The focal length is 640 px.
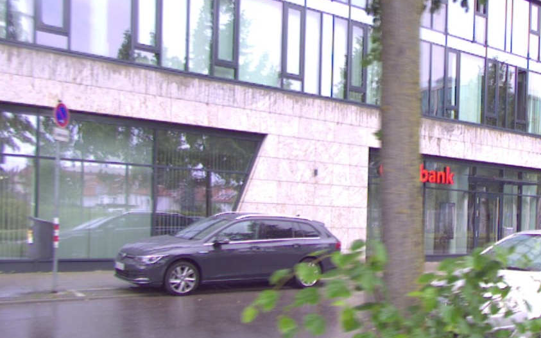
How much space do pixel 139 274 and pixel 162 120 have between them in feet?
18.3

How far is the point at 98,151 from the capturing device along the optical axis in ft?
53.5

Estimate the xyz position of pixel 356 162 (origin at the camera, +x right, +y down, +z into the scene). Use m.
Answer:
(2.61, -0.20, 19.22)

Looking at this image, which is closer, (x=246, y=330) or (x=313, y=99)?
(x=246, y=330)

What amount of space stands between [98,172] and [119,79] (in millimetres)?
2193

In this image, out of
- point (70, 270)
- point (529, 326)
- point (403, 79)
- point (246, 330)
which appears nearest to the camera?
point (403, 79)

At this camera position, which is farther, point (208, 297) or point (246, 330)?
point (208, 297)

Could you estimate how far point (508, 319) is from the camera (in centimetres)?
636

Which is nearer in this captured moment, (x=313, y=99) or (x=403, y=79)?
(x=403, y=79)

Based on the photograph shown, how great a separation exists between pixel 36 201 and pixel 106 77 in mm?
3100

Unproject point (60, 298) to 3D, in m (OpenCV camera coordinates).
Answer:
(-3.39, 2.09, 11.29)

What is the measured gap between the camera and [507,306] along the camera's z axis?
646 cm

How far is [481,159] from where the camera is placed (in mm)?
21880

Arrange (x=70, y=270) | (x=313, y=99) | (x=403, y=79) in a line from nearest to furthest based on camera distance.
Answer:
(x=403, y=79)
(x=70, y=270)
(x=313, y=99)

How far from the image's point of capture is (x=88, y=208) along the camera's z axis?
53.0 ft

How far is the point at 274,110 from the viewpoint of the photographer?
1799cm

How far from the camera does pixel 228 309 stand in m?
10.5

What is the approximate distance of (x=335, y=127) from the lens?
18.9 meters

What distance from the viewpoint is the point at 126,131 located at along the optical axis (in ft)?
54.7

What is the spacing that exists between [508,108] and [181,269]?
51.4ft

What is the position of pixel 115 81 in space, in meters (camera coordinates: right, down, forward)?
(-3.47, -1.91, 16.00)

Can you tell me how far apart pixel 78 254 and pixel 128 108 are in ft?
11.4

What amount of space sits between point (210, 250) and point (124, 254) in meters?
1.49
